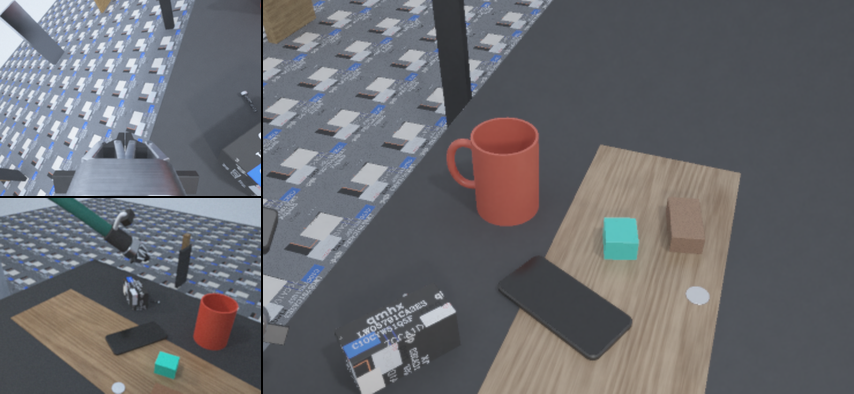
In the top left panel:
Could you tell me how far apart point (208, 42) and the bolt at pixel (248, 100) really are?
12.7 centimetres
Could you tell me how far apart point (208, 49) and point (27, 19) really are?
236.8 centimetres
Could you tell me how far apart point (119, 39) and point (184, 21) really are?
77.5 centimetres
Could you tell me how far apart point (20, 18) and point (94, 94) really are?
138.3 centimetres
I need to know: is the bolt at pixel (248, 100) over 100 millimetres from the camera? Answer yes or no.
yes
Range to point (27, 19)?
186.9 centimetres
